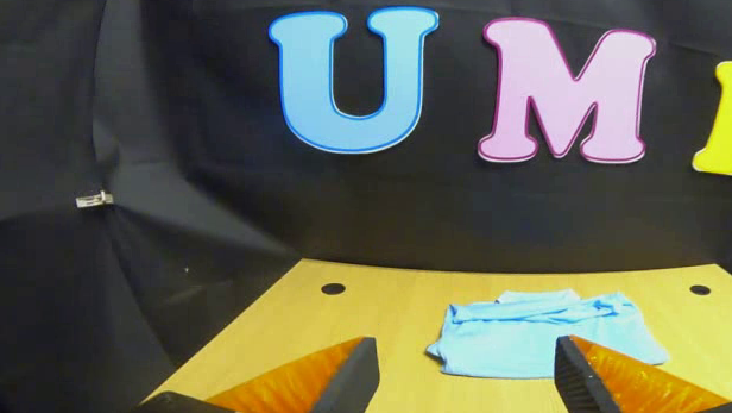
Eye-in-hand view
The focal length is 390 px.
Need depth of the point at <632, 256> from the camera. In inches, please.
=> I'd estimate 28.5 in.
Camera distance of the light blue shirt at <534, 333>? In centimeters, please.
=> About 60.1 cm from the camera.
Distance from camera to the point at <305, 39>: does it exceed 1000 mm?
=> No.
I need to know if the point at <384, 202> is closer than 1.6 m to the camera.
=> Yes.
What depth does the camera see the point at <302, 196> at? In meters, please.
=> It's about 0.846 m away.
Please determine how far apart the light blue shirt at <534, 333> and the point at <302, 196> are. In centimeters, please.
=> They're about 57.3 cm apart.
